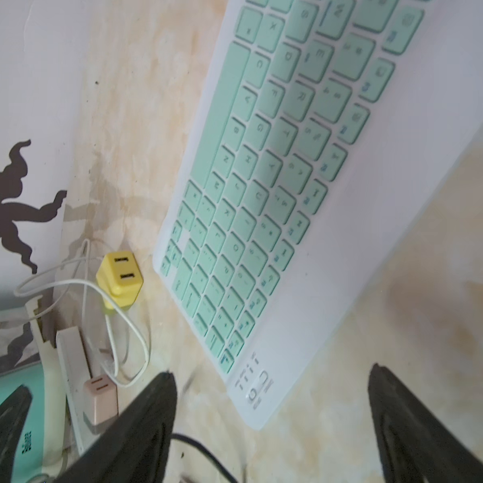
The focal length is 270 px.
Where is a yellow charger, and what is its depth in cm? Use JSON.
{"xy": [119, 277], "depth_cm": 25.8}
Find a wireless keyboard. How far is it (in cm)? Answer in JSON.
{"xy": [350, 96], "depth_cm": 12.2}
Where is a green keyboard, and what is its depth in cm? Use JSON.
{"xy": [307, 67], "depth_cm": 13.4}
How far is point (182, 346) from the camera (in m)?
0.229
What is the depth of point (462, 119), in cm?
9.5
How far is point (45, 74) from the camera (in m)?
0.352
